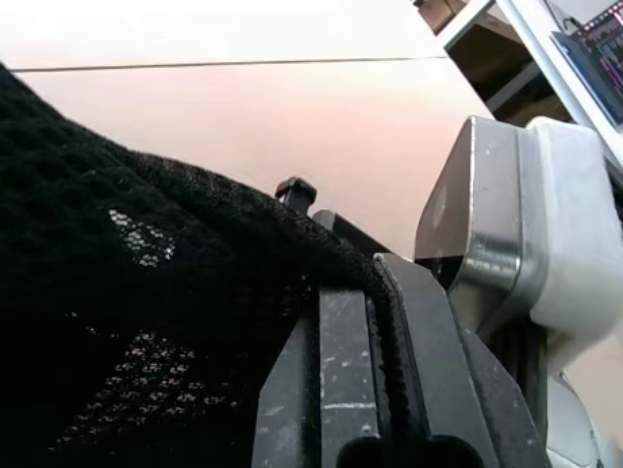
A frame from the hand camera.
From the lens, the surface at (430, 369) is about 6.3 centimeters away.
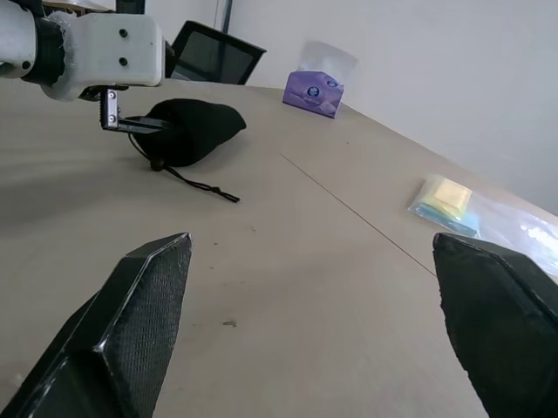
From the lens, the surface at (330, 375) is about 21.2 centimeters away.
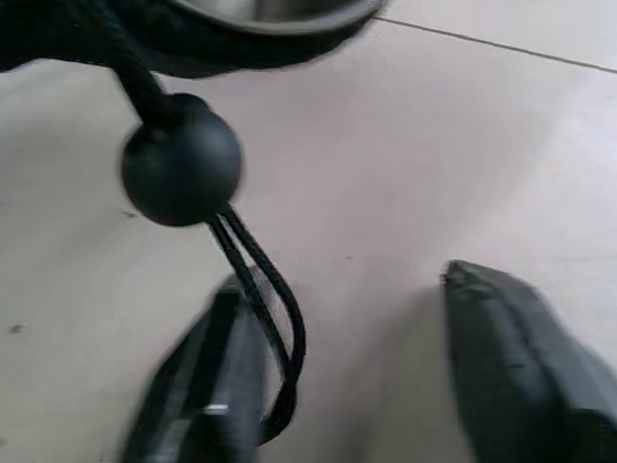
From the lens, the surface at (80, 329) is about 11.6 centimeters away.
